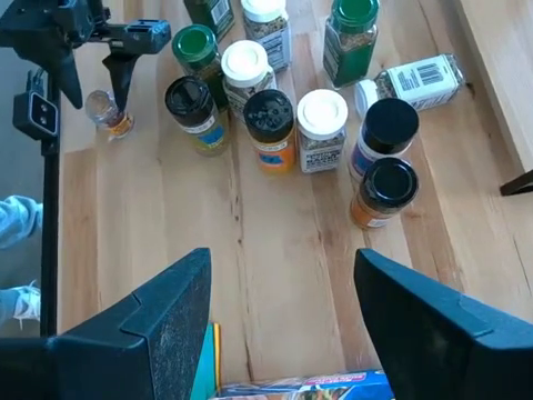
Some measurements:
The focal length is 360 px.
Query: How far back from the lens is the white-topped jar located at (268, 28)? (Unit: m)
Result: Roughly 0.379 metres.
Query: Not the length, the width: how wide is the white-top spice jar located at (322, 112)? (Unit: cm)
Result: Roughly 4.0 centimetres.
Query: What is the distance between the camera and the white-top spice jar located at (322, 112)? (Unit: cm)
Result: Roughly 31.9 centimetres.
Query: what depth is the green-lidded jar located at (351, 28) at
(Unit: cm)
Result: Roughly 34.2 centimetres.
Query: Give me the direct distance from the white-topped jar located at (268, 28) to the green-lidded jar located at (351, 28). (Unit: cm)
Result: Roughly 8.8 centimetres.
